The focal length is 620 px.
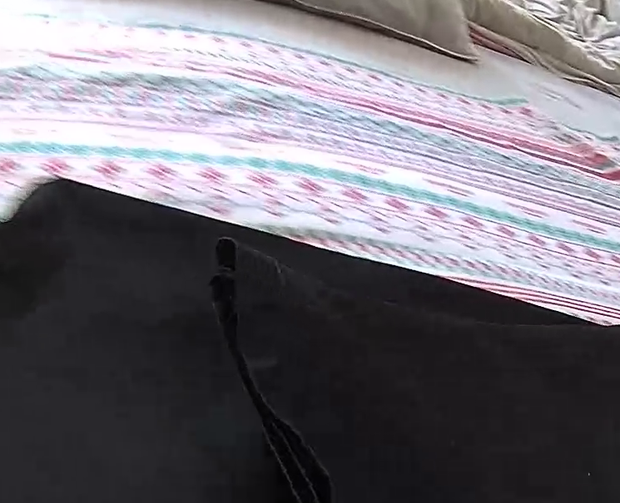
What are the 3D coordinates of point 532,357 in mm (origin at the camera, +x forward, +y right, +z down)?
(236, 90, 40)

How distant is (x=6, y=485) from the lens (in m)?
0.130

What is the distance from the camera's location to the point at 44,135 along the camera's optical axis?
1.002ft

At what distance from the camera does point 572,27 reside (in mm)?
1260

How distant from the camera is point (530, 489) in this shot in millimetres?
183

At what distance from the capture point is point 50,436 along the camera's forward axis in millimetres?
147

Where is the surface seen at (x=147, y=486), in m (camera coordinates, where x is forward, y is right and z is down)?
(0.144, -0.041, 0.058)

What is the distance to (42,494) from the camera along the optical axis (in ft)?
0.433

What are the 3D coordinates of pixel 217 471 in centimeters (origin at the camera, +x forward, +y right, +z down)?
(15.4, -2.5, 5.7)

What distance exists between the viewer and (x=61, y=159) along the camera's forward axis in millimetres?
288

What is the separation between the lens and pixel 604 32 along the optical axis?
1.235 m

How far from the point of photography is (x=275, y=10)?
28.01 inches
